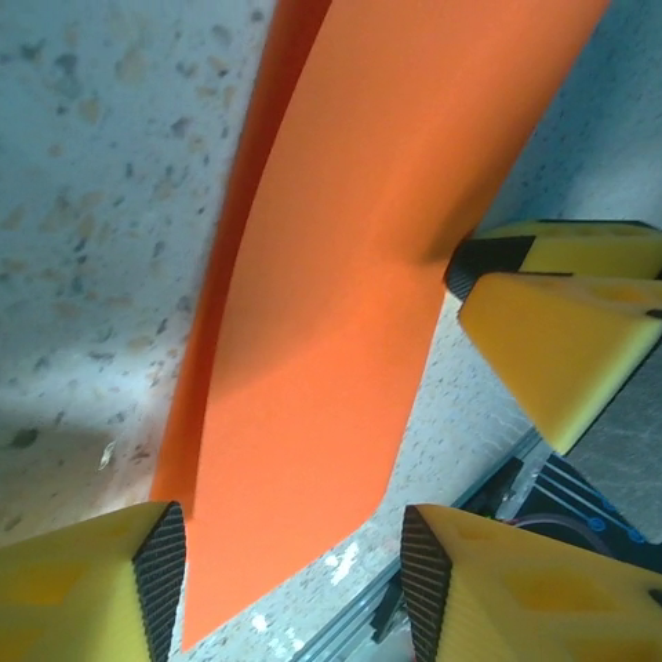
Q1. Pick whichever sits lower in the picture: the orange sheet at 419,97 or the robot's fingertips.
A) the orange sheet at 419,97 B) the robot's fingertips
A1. B) the robot's fingertips

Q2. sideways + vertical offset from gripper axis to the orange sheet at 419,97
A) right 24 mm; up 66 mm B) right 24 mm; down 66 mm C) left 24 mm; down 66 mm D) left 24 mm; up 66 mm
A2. A) right 24 mm; up 66 mm

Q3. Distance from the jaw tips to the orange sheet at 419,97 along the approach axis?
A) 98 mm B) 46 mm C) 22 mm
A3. B) 46 mm

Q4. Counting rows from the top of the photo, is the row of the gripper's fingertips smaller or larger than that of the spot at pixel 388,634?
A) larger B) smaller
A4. B) smaller

